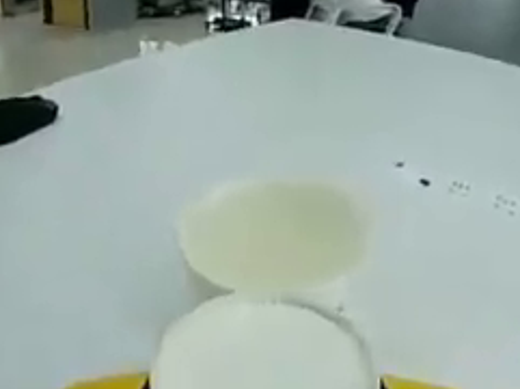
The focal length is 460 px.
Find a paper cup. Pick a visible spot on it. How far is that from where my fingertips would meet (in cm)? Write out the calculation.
Where the fingertips would meet: at (298, 350), depth: about 12.8 cm
Paper cup: at (255, 236), depth: about 16.5 cm
Forward = object depth - fingertip depth = 16.5 - 12.8 = 3.7 cm
Right of the fingertips: about -1.3 cm
Down from the fingertips: about -2.9 cm
Straight-line distance = sqrt(forward^2 + right^2 + down^2) = sqrt(3.7^2 + (-1.3)^2 + (-2.9)^2) = 4.9 cm
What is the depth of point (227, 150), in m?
0.423
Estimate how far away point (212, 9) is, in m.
5.175
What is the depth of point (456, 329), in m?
0.228
